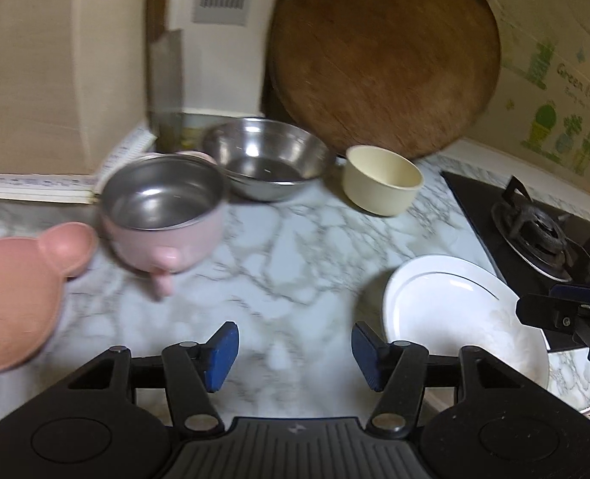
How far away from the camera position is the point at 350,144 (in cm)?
51.6

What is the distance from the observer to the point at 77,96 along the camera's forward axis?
0.700 ft

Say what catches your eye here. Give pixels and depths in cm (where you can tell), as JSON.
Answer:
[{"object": "white plate", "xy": [453, 305], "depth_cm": 30.7}, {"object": "pink bear-shaped plate", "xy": [4, 301]}, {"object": "pink steel-lined bowl", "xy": [163, 219]}, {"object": "round wooden board", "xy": [385, 57], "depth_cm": 40.8}, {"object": "cream bowl", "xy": [381, 181]}, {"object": "steel bowl", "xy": [265, 160], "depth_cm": 46.0}]

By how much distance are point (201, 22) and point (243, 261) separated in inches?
13.84

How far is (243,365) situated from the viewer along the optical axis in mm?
239

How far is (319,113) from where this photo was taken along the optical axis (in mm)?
474

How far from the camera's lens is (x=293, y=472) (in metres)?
0.045

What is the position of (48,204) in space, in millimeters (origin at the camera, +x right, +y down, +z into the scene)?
(-266, -40, 269)

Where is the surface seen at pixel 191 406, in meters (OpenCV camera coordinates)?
(-0.024, 0.038, 0.064)

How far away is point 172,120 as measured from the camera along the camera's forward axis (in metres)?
0.415

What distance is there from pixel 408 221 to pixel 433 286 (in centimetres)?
14.3

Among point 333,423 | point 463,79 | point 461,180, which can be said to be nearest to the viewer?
point 333,423

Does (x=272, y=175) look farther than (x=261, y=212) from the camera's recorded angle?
Yes

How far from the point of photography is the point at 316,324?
28.2 cm

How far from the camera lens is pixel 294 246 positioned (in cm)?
35.3

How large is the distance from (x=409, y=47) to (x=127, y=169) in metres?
0.417

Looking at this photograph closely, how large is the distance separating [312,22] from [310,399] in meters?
0.448

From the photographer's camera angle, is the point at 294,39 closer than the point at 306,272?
No
